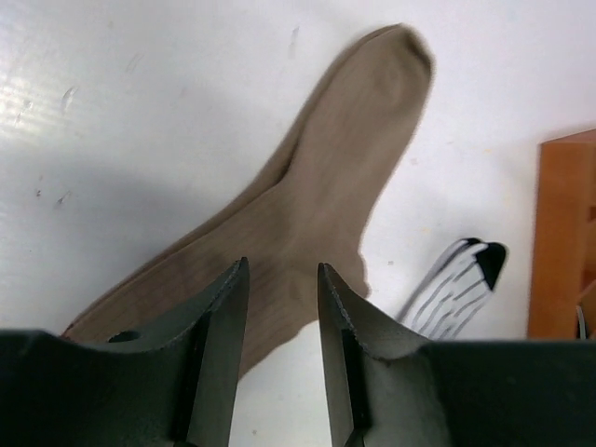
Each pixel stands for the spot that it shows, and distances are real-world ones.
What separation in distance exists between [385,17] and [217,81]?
12.5 centimetres

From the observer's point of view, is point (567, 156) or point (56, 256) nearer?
point (56, 256)

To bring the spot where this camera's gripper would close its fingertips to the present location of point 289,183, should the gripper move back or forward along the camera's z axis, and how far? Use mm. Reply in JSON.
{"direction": "forward", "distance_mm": 37}

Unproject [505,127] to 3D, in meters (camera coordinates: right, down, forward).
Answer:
(0.196, -0.093, 0.340)

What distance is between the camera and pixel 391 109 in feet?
0.743

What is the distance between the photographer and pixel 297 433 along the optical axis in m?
0.234

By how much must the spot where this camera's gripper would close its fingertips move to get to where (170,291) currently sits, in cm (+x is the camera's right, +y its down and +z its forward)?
(-5.0, 1.1, 1.3)

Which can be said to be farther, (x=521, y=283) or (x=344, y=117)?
(x=521, y=283)

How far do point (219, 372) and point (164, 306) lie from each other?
0.244 ft

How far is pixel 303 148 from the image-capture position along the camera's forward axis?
0.191 metres

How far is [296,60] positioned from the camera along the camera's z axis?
0.190m

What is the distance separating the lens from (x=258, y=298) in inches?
7.54

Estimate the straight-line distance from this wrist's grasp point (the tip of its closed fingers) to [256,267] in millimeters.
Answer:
41

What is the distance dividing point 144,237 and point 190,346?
9.9 centimetres

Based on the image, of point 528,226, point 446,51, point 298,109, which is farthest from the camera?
point 528,226

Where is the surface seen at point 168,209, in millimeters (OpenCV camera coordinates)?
(-57, -7, 162)

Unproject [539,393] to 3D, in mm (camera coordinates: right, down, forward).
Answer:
(21, 14, 31)

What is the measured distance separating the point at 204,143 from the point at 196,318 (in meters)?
0.102

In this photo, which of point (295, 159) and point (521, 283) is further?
point (521, 283)

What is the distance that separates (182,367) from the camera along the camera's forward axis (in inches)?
2.65

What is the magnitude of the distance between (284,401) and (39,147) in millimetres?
186

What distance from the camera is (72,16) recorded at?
131 mm

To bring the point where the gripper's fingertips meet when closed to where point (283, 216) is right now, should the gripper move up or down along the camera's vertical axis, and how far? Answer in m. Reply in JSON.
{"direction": "up", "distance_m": 0.023}

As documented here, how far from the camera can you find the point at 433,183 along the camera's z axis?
0.930ft

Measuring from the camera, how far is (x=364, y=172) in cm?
22.3

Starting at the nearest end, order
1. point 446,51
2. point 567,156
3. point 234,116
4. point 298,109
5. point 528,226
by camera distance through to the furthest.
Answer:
point 234,116
point 298,109
point 446,51
point 567,156
point 528,226

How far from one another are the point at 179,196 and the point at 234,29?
82mm
